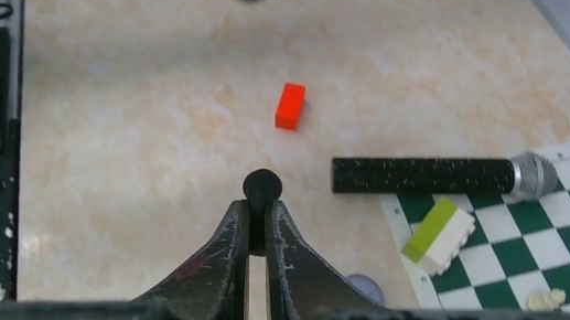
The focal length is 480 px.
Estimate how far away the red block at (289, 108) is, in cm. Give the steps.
Physical span ≈ 5.5 cm
Edges: (284, 129), (296, 84)
Span in pixels = √((296 - 284)² + (129 - 84)²) = 47 px
Depth = focal length × physical span / span in pixels = 480 × 5.5 / 47 = 56.2 cm
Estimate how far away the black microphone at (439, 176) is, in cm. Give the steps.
Physical span ≈ 22.7 cm
Edges: (332, 176), (557, 176)
Span in pixels = 557 - 332 = 225 px
Depth = focal length × physical span / span in pixels = 480 × 22.7 / 225 = 48.4 cm
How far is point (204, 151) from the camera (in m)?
0.542
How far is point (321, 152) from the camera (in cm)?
54.3
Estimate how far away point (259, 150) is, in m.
0.543
